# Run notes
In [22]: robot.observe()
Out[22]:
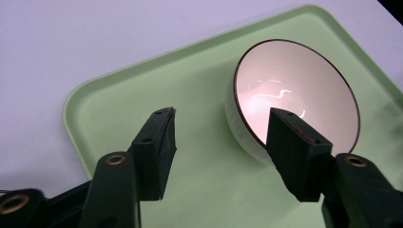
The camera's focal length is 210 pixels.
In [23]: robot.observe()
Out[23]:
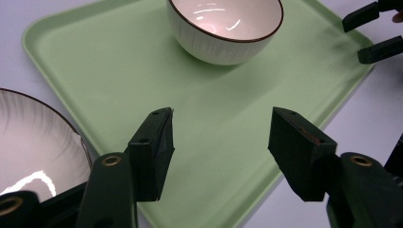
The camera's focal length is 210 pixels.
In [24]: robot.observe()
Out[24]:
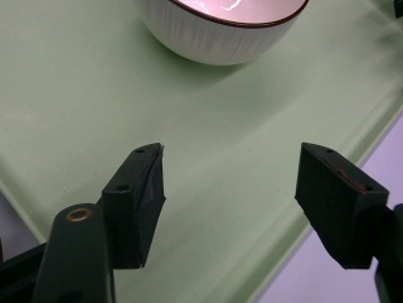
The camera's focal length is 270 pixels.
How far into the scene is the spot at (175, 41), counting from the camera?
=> 0.156 m
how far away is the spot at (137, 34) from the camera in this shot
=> 0.201 m
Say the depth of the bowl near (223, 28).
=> 0.138 m
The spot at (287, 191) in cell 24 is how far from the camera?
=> 0.178 m
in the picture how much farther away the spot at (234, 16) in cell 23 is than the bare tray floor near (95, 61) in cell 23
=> 0.034 m
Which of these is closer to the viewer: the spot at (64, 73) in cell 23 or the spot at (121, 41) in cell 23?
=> the spot at (64, 73) in cell 23
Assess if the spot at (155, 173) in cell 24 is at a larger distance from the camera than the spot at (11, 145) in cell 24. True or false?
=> false
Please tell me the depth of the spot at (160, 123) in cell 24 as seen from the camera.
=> 0.177 m
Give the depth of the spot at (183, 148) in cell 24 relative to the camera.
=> 0.174 m
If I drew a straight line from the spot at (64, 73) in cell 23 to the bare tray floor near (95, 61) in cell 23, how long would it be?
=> 0.031 m
